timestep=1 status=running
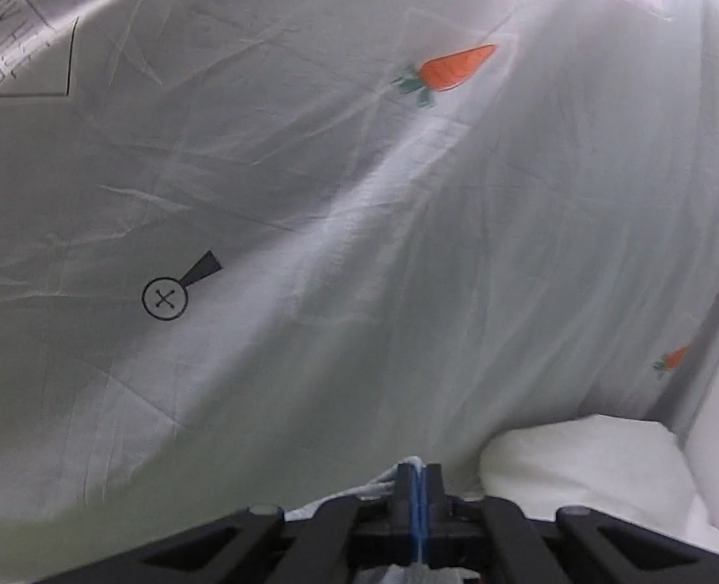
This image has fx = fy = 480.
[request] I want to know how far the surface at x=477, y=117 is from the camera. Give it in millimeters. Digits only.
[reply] 277
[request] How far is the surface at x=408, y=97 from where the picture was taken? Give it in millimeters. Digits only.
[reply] 269
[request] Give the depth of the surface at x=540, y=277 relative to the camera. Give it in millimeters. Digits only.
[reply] 332
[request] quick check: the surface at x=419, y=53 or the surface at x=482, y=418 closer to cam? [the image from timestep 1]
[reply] surface at x=419, y=53
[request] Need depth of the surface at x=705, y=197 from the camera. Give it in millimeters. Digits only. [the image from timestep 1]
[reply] 344
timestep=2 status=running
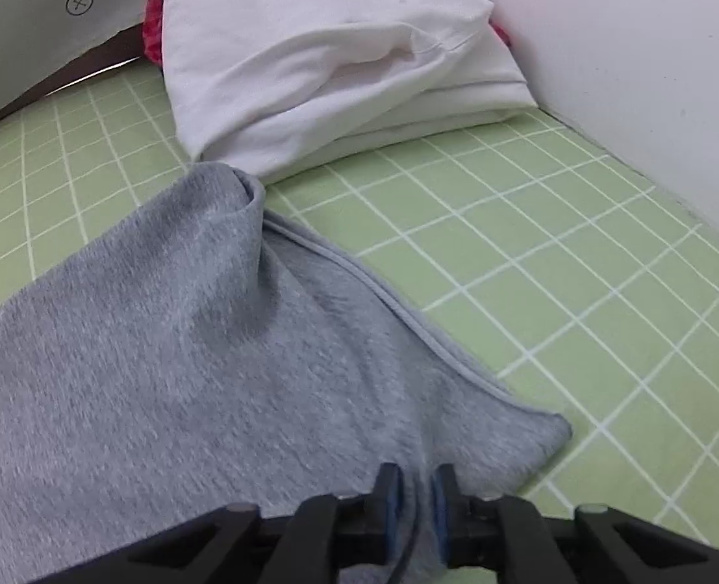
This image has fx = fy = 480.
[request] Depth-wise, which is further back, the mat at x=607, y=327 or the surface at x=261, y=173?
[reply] surface at x=261, y=173
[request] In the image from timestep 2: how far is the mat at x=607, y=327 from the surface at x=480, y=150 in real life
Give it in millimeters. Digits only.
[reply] 164
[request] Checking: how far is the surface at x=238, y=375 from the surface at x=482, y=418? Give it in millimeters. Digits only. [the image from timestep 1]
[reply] 209
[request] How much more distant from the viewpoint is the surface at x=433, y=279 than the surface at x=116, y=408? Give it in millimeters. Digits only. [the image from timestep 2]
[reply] 59
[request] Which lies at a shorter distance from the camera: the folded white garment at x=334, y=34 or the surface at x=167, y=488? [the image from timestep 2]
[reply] surface at x=167, y=488
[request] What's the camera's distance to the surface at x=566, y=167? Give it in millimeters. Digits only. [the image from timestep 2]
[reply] 327
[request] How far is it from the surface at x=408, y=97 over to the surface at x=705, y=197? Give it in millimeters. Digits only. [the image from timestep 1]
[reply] 284
